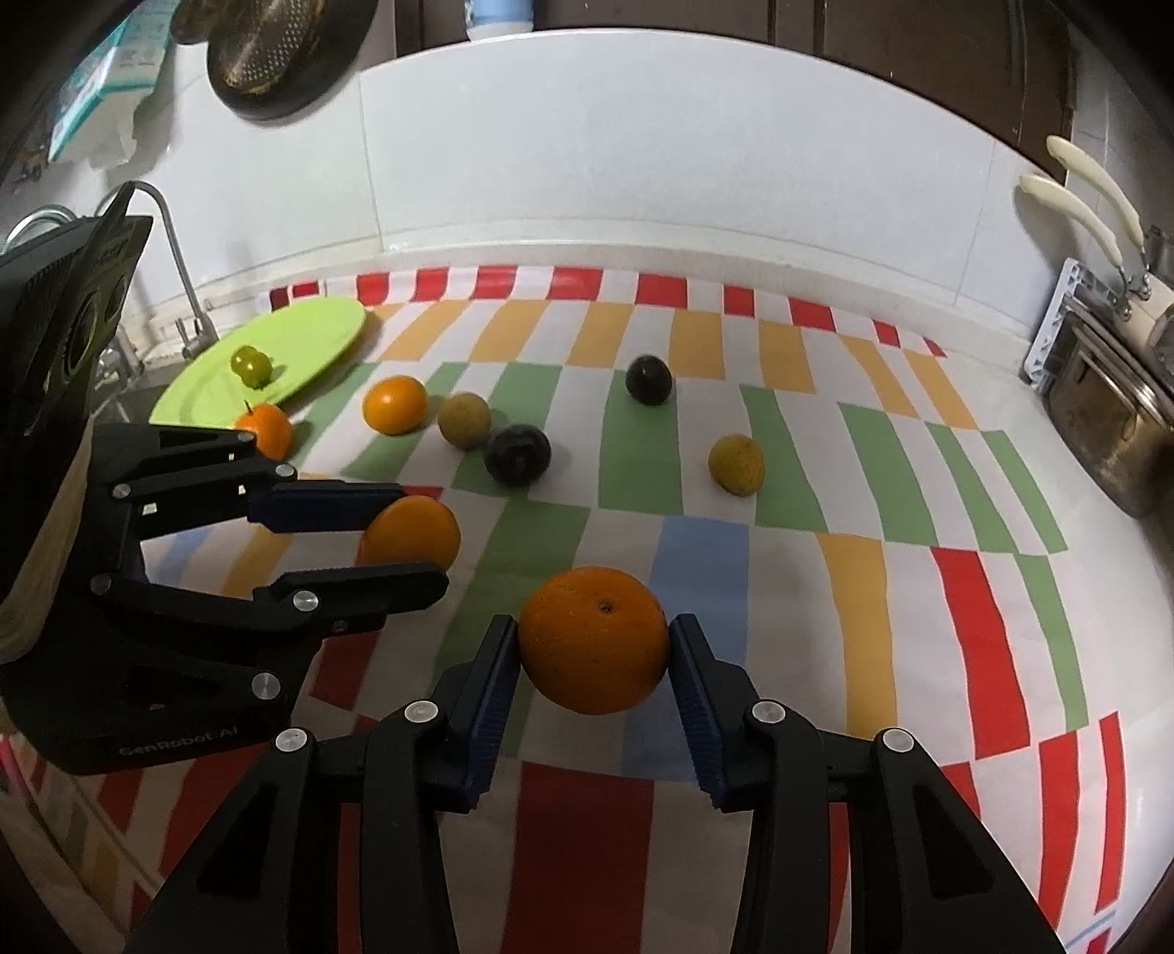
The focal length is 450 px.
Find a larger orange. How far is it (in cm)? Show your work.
Pixel: (593, 630)
Edge pixels: (519, 640), (668, 640)
Apparent span = 668 - 519 = 149 px
Real span ~ 3.7 cm
Distance = focal length * real span / apparent span = 450 * 3.7 / 149 = 11.2 cm
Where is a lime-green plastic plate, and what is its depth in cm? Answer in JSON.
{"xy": [303, 336], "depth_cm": 32.3}
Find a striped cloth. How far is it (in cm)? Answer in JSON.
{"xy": [899, 574], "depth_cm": 17.2}
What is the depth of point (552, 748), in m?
0.130
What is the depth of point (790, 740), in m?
0.065
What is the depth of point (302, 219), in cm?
33.7
